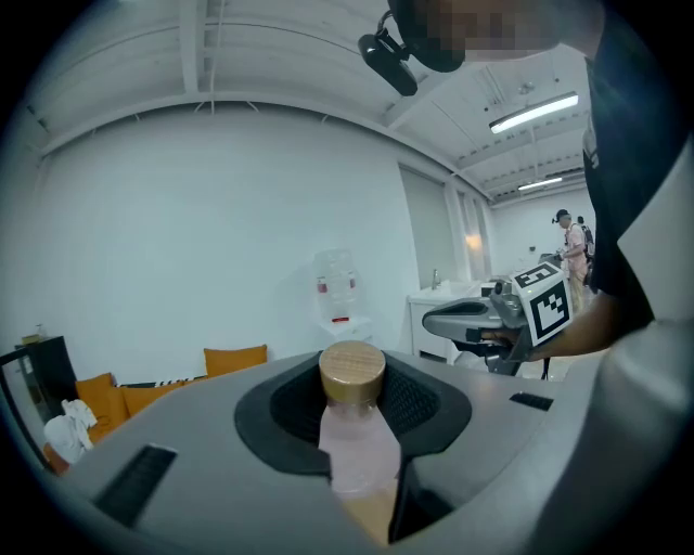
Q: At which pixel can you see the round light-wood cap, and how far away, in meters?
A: column 352, row 373, 0.07 m
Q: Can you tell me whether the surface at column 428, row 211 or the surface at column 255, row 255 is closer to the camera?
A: The surface at column 255, row 255
